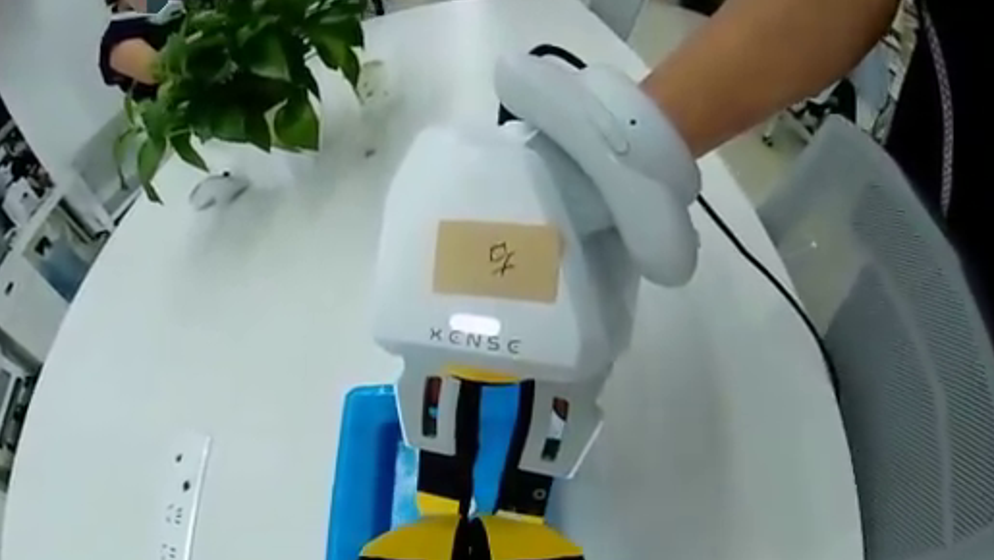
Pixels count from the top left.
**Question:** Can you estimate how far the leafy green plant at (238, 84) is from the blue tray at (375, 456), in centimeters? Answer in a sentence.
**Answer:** The direct distance between the blue tray at (375, 456) and the leafy green plant at (238, 84) works out to 44.2 cm.

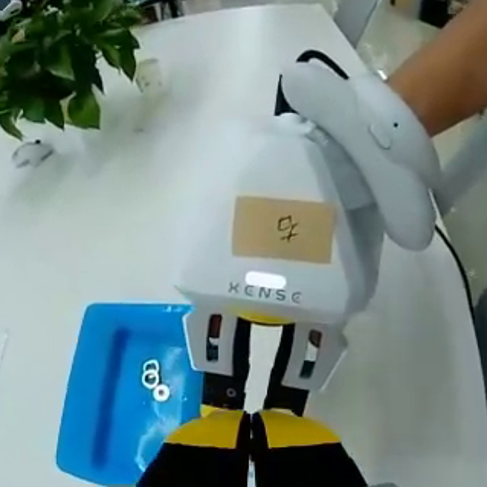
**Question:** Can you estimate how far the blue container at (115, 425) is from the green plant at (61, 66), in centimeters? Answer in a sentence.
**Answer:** The direct distance between the green plant at (61, 66) and the blue container at (115, 425) works out to 46.8 cm.

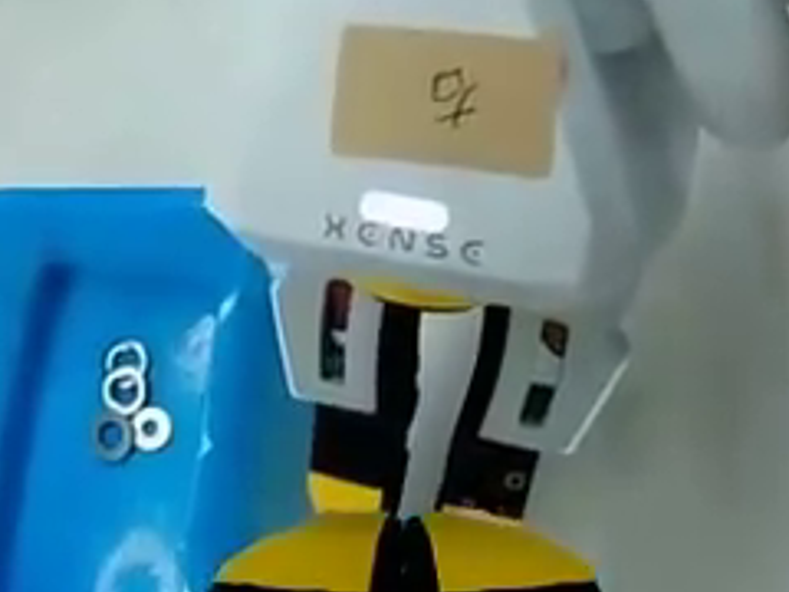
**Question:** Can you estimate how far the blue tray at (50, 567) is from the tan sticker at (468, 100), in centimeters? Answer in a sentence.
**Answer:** The direct distance between the tan sticker at (468, 100) and the blue tray at (50, 567) works out to 23.6 cm.

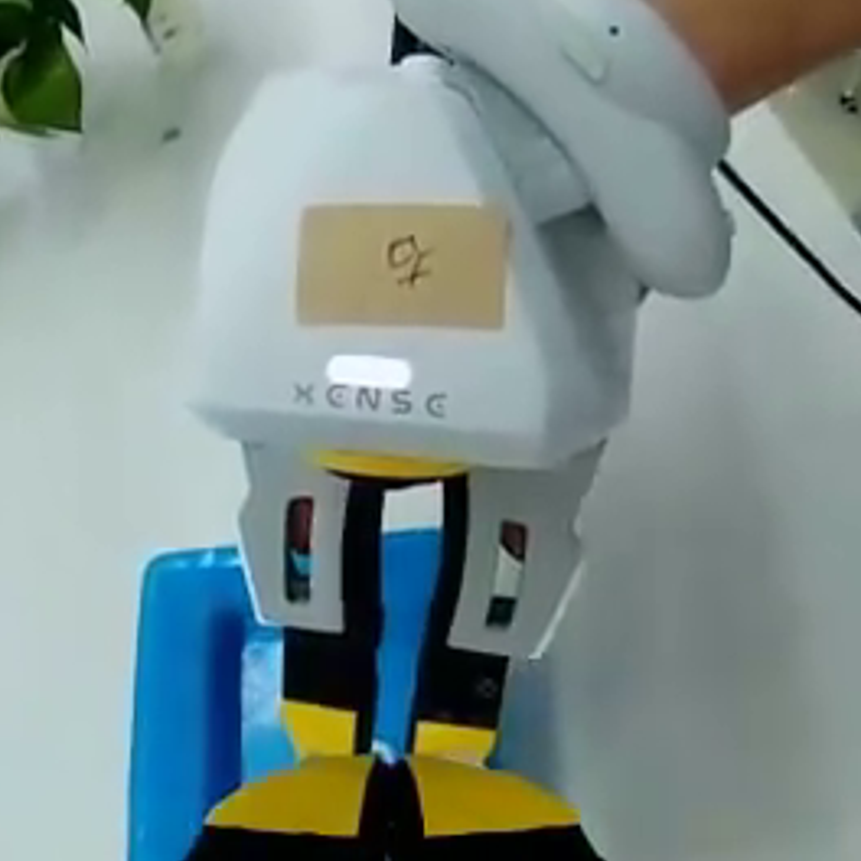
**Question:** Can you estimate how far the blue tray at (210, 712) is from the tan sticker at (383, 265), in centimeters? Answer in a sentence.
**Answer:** The direct distance between the tan sticker at (383, 265) and the blue tray at (210, 712) works out to 22.5 cm.

